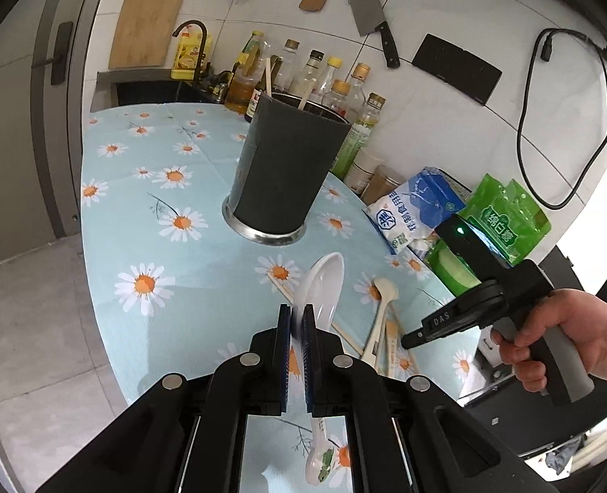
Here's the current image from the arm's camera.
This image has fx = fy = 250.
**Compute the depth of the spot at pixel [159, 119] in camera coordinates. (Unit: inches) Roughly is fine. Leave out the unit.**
18

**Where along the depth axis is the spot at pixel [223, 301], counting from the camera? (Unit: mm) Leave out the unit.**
228

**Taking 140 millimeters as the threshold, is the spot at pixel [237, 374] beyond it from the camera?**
Nope.

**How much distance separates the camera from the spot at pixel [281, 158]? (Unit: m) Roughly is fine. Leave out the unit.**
0.24

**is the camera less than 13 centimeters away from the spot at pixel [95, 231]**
Nope.

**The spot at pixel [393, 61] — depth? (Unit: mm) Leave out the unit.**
389

